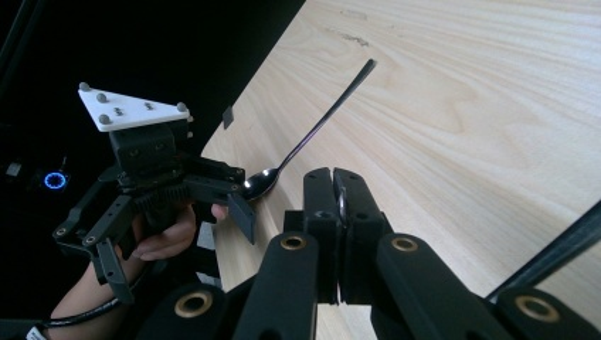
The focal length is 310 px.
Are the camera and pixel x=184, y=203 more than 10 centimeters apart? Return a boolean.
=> True
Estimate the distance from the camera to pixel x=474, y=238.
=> About 15.2 centimeters.
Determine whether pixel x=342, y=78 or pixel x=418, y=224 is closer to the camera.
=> Pixel x=418, y=224.
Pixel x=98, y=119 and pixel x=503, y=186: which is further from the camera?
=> Pixel x=98, y=119.
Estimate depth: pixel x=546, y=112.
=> About 15.1 centimeters.
